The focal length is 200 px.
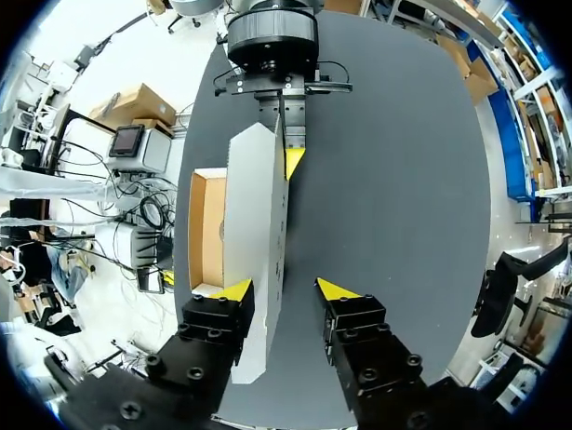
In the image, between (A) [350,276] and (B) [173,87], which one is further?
(B) [173,87]

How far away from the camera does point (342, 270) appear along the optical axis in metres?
0.30

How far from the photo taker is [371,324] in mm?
75

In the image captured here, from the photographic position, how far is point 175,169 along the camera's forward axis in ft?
3.32

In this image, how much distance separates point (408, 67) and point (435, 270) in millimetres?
457

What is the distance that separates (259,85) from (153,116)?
1209mm

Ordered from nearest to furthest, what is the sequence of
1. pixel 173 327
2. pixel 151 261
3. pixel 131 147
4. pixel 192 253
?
1. pixel 192 253
2. pixel 131 147
3. pixel 151 261
4. pixel 173 327

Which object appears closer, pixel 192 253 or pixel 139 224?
pixel 192 253

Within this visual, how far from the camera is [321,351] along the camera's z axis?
296mm

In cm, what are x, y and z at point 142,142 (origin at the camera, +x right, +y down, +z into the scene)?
(-77.1, -38.5, 79.4)

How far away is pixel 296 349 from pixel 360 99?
18.86 inches

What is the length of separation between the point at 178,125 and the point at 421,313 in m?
1.52

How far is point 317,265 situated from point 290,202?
109 millimetres

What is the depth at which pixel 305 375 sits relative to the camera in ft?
0.97

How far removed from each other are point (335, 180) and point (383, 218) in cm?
10.3

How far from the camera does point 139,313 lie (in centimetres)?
111.4

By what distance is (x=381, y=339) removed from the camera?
63 mm

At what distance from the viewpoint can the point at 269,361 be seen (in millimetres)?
301

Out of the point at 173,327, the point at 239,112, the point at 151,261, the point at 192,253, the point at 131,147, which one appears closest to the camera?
the point at 192,253

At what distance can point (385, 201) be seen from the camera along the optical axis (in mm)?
296

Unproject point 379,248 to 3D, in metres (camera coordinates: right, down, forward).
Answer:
(0.154, 0.056, 0.295)

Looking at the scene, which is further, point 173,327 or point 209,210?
point 173,327

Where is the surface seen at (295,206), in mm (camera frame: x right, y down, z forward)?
(14, -14, 305)
